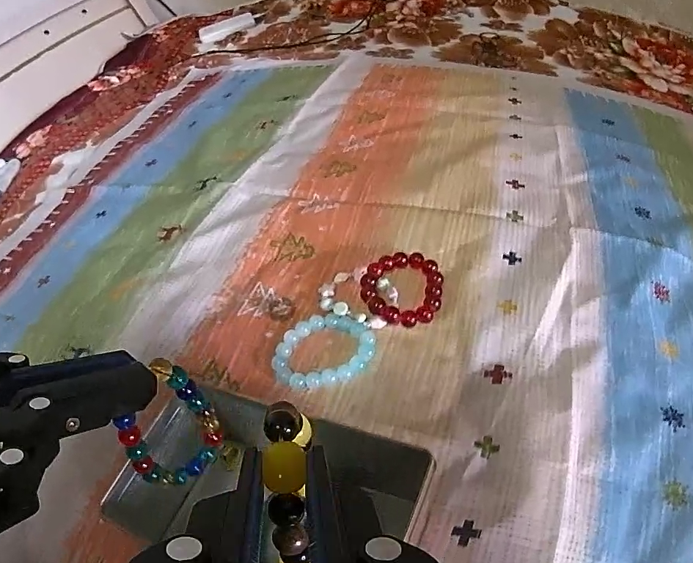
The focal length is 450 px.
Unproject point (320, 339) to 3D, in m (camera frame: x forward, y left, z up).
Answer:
(0.323, 0.018, -0.041)

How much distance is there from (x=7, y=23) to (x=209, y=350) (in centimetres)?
112.3

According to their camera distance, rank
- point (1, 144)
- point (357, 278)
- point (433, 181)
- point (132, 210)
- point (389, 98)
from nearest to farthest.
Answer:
point (357, 278) → point (433, 181) → point (132, 210) → point (389, 98) → point (1, 144)

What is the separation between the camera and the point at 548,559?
0.19 metres

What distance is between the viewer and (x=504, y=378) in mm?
285

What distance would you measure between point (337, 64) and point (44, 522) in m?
0.79

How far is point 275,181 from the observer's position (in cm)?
48.6

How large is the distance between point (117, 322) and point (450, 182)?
34.5cm

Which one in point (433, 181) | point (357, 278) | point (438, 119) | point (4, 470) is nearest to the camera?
point (4, 470)

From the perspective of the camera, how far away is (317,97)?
2.101 ft

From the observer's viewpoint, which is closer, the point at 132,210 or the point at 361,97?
the point at 132,210

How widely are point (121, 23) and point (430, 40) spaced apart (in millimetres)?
892

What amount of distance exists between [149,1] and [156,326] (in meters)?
1.27

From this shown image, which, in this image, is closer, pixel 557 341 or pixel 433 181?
pixel 557 341

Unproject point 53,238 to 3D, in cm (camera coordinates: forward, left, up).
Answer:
(48.1, 36.2, 6.8)

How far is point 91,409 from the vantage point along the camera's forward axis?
12.4 centimetres

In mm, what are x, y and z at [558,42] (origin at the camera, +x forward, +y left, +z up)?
(738, -429, 491)

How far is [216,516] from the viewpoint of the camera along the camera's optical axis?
78mm

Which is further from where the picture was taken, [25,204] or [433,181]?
[25,204]

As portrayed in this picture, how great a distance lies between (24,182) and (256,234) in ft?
1.75

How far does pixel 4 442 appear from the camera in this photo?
3.49 inches

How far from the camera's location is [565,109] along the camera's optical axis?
56.9cm

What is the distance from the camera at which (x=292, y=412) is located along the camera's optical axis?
0.386 ft
